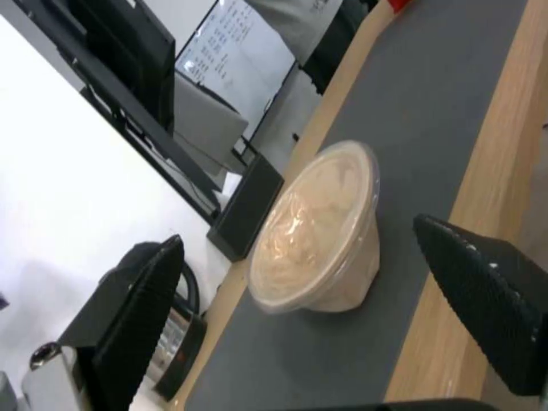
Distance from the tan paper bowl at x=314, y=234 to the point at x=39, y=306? Best guess: 66.9 cm.
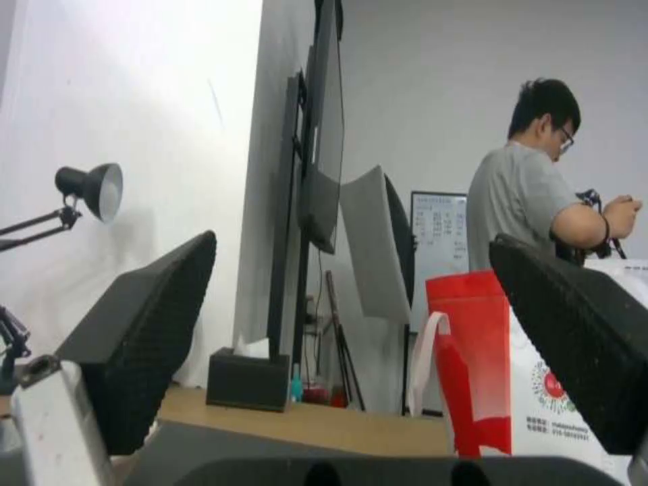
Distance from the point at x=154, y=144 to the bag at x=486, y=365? Best guess: 103.8 cm.
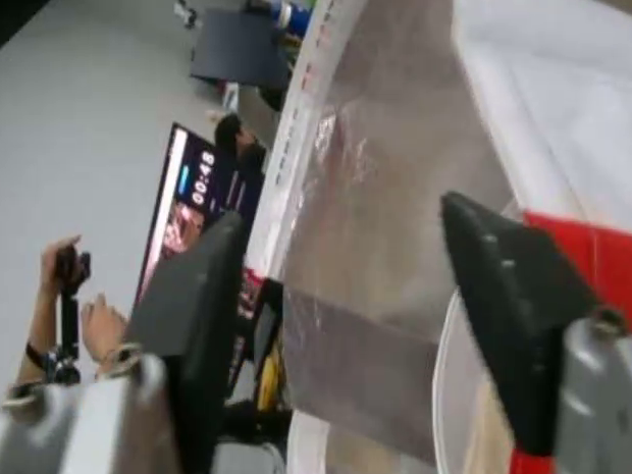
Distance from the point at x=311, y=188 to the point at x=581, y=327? Best guess: 30.8 cm.
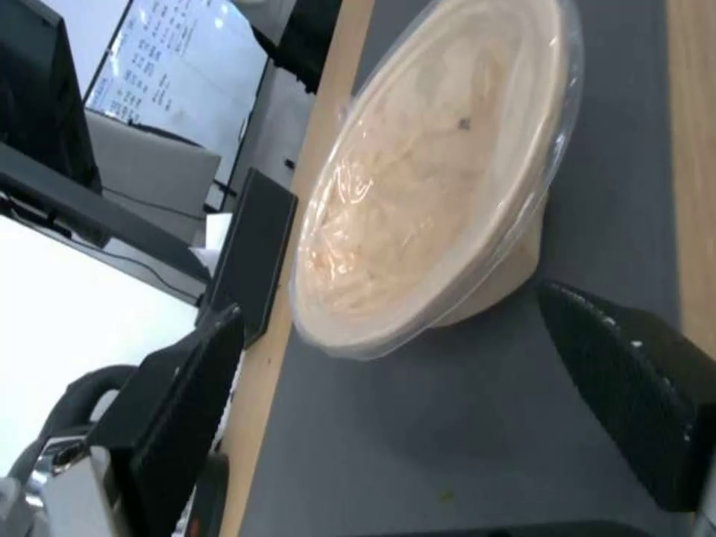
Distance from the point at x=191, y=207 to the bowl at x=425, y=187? Best guess: 174.6 cm.
